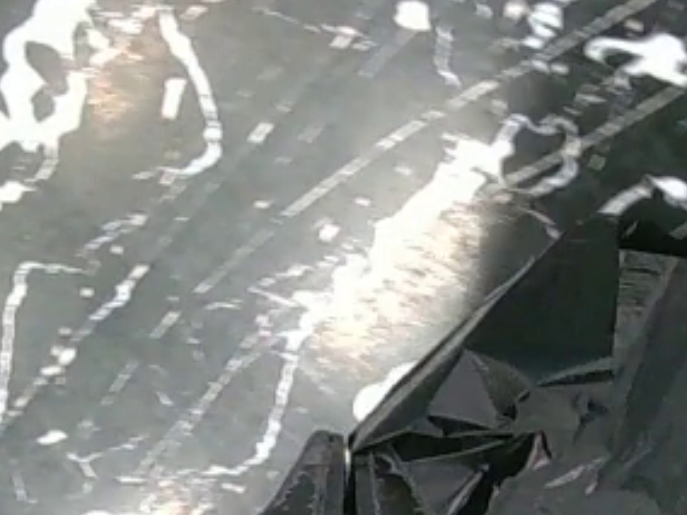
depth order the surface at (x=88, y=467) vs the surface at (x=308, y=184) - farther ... surface at (x=88, y=467)
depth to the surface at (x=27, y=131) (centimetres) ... 26.0
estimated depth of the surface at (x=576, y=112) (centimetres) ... 21.9
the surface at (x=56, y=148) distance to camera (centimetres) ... 25.9
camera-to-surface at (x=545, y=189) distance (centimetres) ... 22.6
